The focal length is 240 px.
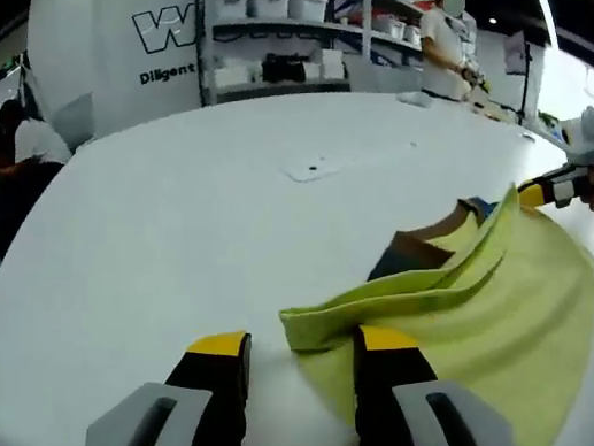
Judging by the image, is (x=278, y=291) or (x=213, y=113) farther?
(x=213, y=113)

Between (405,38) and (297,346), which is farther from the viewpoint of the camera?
(405,38)

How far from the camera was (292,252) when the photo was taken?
0.610ft

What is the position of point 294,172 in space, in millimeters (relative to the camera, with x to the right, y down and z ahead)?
(-3, -60, 290)

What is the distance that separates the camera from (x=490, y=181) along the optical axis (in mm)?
298

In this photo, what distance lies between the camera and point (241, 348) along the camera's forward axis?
0.297 feet

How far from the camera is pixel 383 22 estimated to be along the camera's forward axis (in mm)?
1952

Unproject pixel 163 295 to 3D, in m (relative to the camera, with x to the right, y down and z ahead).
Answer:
(-0.095, 0.052, 0.149)

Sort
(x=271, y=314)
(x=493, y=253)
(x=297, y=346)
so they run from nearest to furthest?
(x=297, y=346)
(x=271, y=314)
(x=493, y=253)

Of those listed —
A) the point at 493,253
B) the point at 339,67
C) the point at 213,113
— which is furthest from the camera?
the point at 339,67

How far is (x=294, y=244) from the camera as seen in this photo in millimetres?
193

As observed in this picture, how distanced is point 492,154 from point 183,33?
2439mm

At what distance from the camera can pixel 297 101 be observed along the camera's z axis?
0.694 m

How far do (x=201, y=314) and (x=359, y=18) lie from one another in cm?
292.5

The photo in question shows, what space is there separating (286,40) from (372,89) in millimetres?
1519

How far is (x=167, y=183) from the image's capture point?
0.280 meters

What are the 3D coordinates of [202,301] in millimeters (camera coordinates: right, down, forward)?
(-63, 53, 149)

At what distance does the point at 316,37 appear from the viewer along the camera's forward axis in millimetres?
2196

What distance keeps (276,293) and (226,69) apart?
186.3 cm

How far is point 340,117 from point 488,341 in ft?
1.742

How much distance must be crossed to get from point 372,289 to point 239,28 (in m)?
2.585

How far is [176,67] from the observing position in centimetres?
170.6

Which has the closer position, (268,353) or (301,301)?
(268,353)
